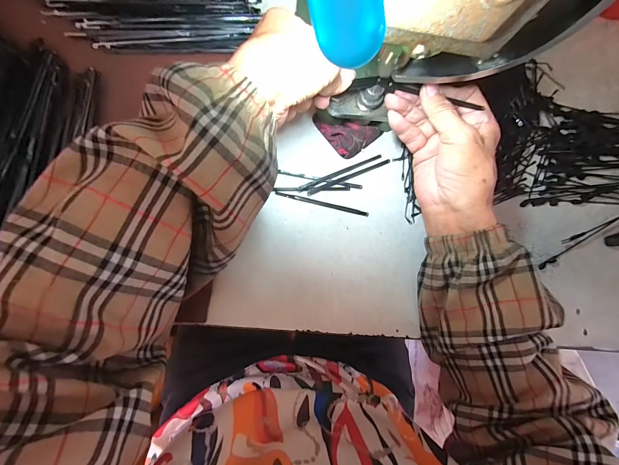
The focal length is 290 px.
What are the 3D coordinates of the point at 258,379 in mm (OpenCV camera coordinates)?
(-61, 176, 352)

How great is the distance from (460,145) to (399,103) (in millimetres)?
65

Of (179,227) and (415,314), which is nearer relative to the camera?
(179,227)

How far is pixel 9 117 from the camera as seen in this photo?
0.877 ft

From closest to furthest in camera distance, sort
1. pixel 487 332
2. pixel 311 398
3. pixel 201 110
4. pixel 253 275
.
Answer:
1. pixel 201 110
2. pixel 487 332
3. pixel 253 275
4. pixel 311 398

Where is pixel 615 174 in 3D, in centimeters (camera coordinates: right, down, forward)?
(37.6, -7.2, 35.8)

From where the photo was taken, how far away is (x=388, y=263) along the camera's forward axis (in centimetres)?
30.8

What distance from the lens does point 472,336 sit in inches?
9.48

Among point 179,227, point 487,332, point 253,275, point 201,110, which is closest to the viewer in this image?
point 201,110

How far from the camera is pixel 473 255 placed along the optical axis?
0.803 ft

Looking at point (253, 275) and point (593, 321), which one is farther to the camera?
point (593, 321)

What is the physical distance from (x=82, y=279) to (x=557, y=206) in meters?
0.453

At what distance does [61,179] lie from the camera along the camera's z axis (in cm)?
17.1

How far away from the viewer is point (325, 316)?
0.963 ft

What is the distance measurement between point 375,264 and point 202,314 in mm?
178

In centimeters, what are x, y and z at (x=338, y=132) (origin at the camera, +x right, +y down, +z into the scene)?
(3.0, -10.4, 30.5)

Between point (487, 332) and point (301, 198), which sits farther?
point (301, 198)

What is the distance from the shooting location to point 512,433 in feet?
0.758

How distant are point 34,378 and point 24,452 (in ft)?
0.099

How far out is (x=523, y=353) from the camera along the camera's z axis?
0.234m

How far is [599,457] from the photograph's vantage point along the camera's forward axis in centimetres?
19.6

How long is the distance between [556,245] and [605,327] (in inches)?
4.20

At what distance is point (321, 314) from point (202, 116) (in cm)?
21.1
